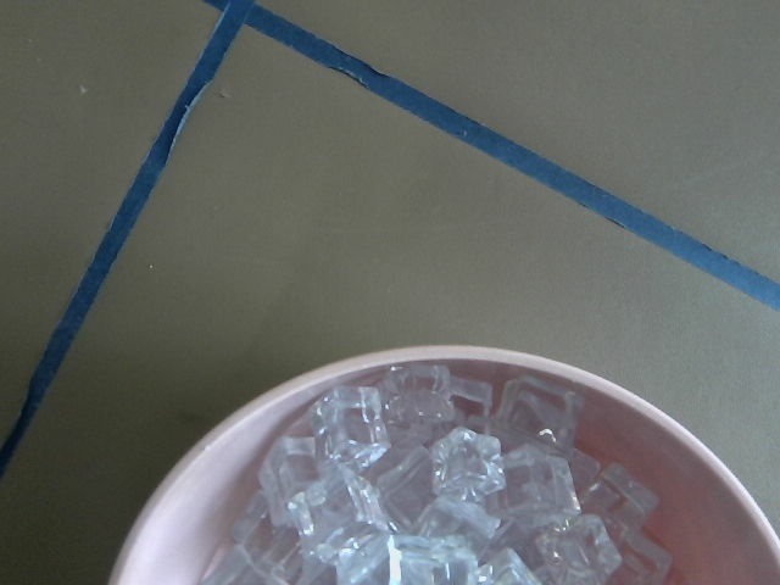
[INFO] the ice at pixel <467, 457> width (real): 2.3 cm
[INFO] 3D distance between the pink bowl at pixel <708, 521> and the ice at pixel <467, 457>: 7.6 cm
